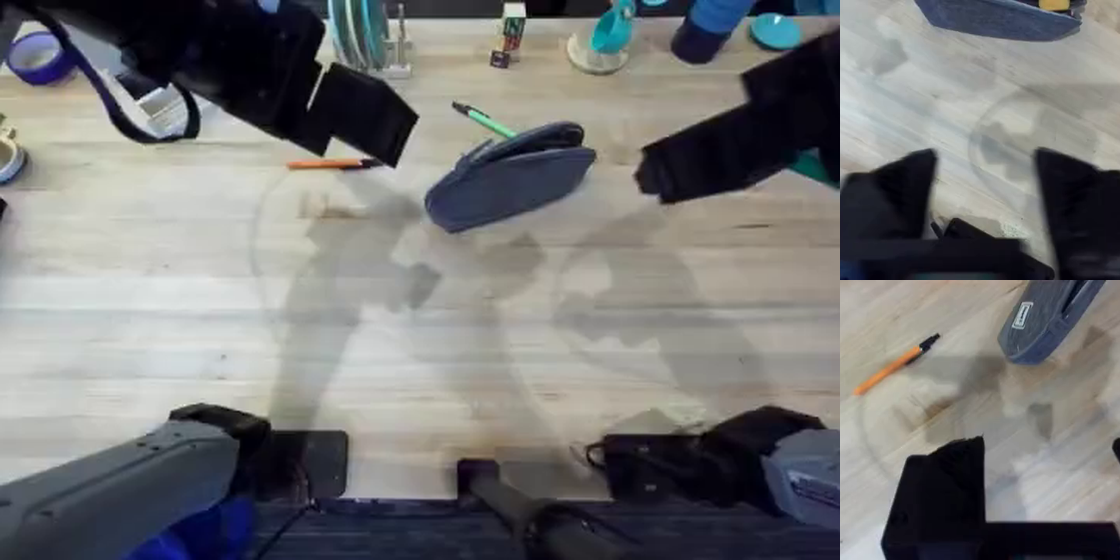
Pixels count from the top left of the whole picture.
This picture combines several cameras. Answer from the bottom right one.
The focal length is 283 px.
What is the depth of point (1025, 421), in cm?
44.6
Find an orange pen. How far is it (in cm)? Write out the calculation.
Pixel: (890, 368)
Edge pixels: (854, 393), (941, 336)
Apparent span = √((941 - 854)² + (393 - 336)²) = 104 px
Physical span ≈ 14.9 cm
Distance = focal length · physical span / apparent span = 283 · 14.9 / 104 = 40.5 cm
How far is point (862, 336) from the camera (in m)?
0.399
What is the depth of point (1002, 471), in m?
0.448
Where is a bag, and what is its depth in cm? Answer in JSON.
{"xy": [1045, 315], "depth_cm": 35.4}
